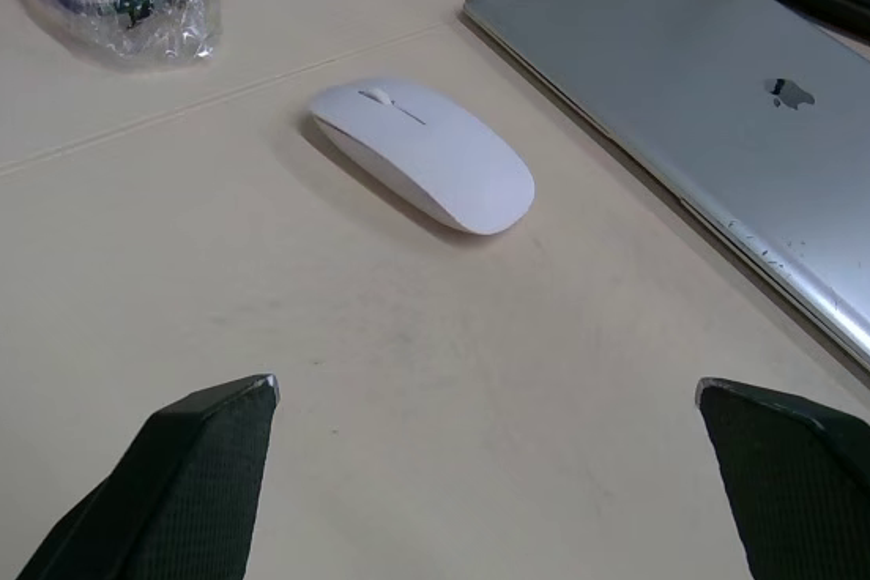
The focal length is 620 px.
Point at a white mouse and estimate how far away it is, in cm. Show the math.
Location: (415, 139)
Edge pixels: (338, 87), (522, 215)
Size in the image = √((522 − 338)² + (215 − 87)²) = 224 px
True size ≈ 10.7 cm
Depth = focal length × true size ÷ size in the image = 620 × 10.7 ÷ 224 = 29.6 cm
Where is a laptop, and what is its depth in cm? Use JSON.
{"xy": [793, 147], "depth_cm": 33.2}
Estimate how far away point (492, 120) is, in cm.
33.0
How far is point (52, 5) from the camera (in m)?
0.32
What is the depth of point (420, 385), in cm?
22.0
